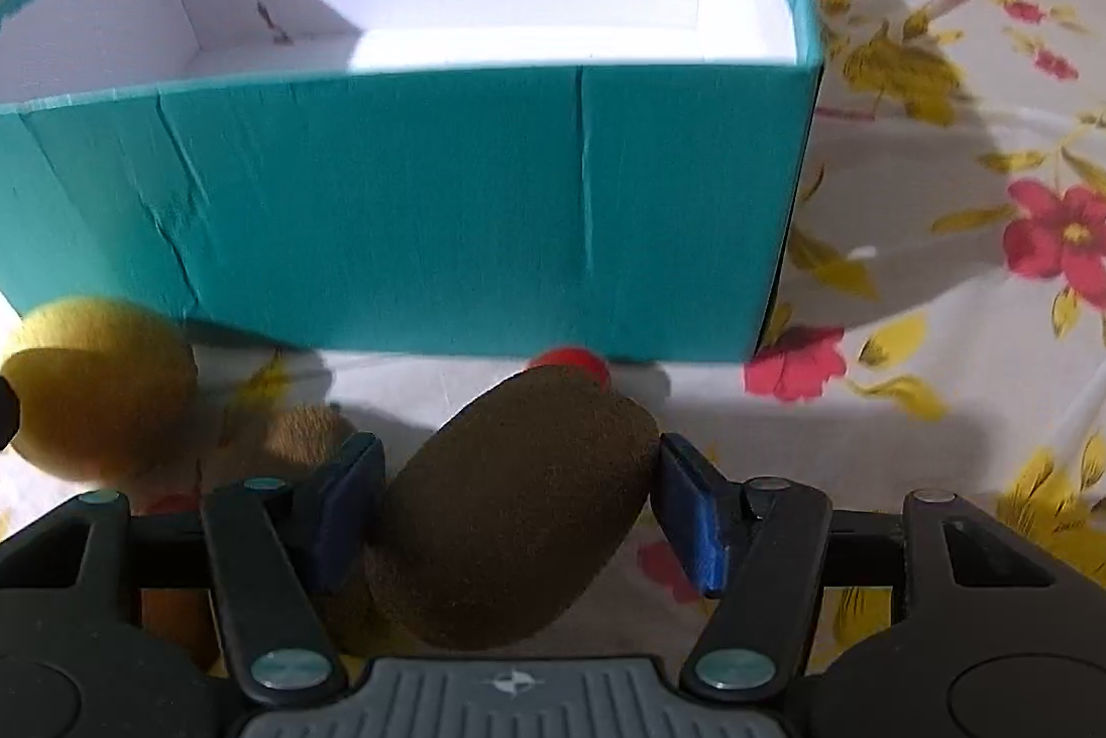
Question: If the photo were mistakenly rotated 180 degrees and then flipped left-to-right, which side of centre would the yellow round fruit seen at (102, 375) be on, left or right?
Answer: left

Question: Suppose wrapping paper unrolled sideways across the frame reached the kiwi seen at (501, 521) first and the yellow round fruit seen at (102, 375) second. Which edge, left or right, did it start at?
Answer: right

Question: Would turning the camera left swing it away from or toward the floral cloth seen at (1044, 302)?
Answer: away from

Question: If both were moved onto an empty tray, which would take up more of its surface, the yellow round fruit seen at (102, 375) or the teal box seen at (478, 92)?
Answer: the teal box

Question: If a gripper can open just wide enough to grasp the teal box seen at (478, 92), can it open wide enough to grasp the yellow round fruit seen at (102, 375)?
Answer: yes

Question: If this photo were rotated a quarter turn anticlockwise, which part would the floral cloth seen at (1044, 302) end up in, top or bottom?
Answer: top

